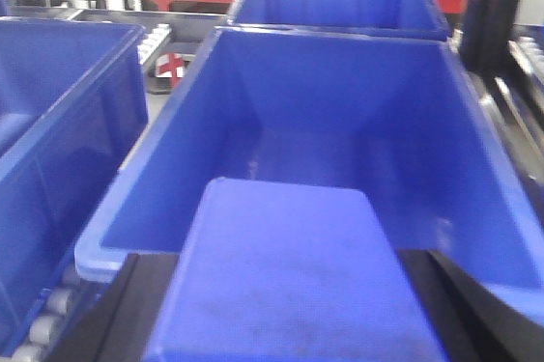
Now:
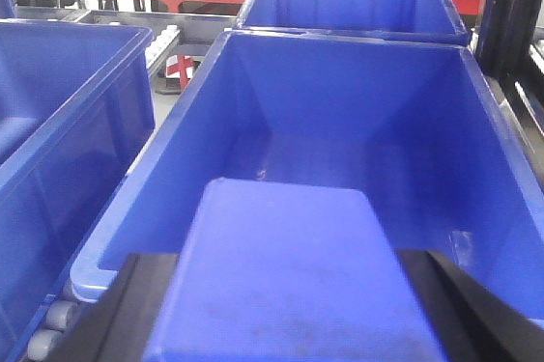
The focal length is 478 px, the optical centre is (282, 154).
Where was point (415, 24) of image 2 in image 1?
[400, 21]
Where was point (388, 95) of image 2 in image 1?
[374, 89]
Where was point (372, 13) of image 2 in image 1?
[359, 12]
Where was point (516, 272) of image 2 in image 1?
[491, 251]
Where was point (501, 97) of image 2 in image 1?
[483, 92]
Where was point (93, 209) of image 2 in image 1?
[89, 201]
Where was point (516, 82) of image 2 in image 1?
[498, 78]
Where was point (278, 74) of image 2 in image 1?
[268, 70]
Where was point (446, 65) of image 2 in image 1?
[429, 60]
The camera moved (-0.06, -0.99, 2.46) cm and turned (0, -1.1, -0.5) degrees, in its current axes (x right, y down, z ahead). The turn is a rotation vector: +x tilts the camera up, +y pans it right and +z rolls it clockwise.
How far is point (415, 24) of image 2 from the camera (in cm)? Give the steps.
In image 1: (400, 21)
Lens distortion: small
Without the rotation = (400, 21) rotated by (0, 1.1, 0.5) degrees = (411, 21)
Disparity in x = 411 - 415 = -4 px, too small to triangulate
Estimated depth ≈ 102.4 cm
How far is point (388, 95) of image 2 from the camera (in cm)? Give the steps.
In image 1: (374, 89)
Lens distortion: small
Without the rotation = (374, 89) rotated by (0, 1.1, 0.5) degrees = (384, 90)
Disparity in y = 90 - 95 = -5 px, too small to triangulate
Estimated depth ≈ 72.4 cm
